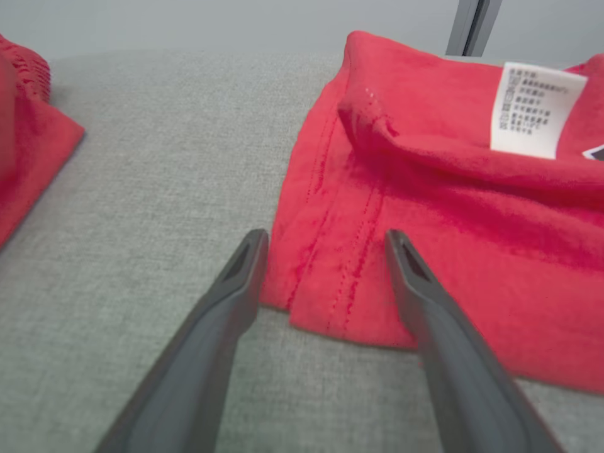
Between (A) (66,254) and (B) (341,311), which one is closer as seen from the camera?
(B) (341,311)

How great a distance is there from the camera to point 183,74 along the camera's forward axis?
0.775 feet

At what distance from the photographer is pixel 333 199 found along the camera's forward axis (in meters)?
0.125

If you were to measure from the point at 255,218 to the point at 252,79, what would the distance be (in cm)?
13.7

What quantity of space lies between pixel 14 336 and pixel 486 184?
17.1 centimetres

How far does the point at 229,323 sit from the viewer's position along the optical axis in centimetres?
7.5

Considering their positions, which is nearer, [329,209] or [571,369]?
[571,369]

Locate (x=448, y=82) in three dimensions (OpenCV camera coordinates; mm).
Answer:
(87, -86, 171)

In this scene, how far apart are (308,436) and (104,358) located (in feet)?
0.216

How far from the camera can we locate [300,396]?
0.087 meters

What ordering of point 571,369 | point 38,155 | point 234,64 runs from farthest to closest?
point 234,64, point 38,155, point 571,369

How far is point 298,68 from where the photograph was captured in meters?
0.229

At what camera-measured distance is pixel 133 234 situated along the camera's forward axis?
130mm

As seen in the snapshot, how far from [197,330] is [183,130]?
13.8cm

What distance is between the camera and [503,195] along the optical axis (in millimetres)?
107

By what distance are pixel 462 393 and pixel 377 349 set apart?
0.123 ft

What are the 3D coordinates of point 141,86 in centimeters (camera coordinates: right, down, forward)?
(-11.3, -9.9, 22.5)

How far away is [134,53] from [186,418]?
1.075 feet

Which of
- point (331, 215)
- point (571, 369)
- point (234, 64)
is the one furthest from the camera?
point (234, 64)

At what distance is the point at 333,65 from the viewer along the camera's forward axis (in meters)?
0.231

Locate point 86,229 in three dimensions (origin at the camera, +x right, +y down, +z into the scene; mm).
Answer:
(-88, 1, 134)

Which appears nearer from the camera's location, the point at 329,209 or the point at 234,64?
the point at 329,209

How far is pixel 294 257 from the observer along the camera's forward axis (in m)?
0.112
